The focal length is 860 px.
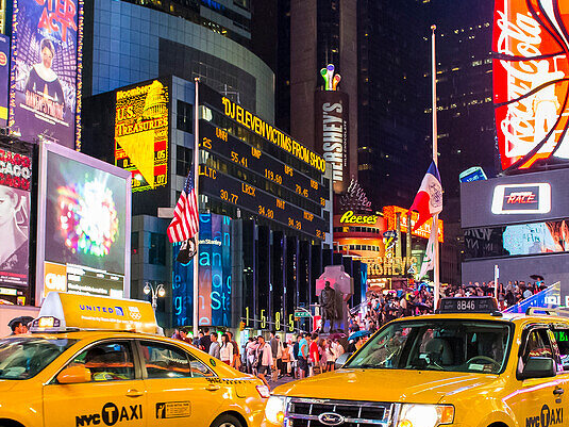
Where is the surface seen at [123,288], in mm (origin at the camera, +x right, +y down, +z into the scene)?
(-9360, 4385, 50449)

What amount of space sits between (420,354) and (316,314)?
38.4 meters

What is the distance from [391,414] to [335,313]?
21990 millimetres

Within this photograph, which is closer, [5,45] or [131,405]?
[131,405]

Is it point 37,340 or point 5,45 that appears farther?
point 5,45

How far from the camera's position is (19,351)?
854cm

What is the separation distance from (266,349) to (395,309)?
5.57 m

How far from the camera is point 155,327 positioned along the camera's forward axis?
14.4 metres

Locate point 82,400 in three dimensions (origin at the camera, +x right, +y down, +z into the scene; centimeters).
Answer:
(-189, 175, 804)

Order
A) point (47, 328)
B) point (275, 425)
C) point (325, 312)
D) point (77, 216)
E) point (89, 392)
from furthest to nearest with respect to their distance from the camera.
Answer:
point (77, 216) > point (325, 312) > point (47, 328) > point (89, 392) > point (275, 425)

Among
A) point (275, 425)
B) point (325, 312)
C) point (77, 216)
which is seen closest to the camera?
point (275, 425)

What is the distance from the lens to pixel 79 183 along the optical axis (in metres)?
46.9

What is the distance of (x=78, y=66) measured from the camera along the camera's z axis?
54245 mm

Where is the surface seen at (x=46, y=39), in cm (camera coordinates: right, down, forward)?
(-1408, -1024, 5201)

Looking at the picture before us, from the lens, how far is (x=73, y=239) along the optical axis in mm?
46758

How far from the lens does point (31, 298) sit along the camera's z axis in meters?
50.5

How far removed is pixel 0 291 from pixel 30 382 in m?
44.7

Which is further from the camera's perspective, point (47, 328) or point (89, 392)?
point (47, 328)

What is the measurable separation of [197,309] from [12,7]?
32894mm

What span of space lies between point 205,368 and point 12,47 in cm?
4396

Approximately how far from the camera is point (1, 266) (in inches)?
1879

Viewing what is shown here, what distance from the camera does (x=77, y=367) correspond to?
8020 millimetres

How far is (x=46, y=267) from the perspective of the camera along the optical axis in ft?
145
